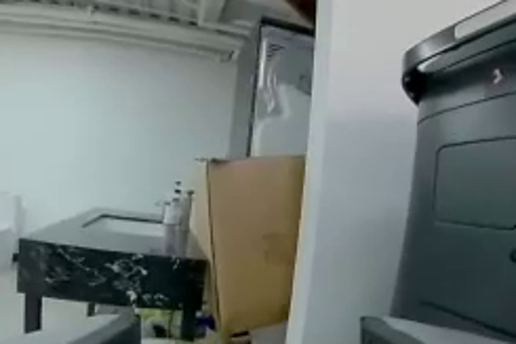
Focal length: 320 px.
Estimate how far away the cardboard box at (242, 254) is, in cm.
84.5
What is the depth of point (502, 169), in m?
0.366
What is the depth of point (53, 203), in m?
2.922
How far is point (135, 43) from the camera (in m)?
3.308
